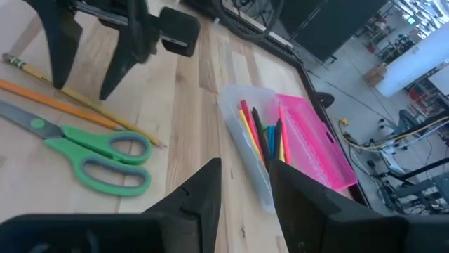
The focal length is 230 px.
With x growing to the right, is centre_x minus the orange pencil at column 22, row 91's x greater than zero?
yes

If the image were displayed upside down on a monitor, which of the orange pencil at column 22, row 91 or the scissors at column 88, row 148 would a viewer see further up the screen?
the scissors

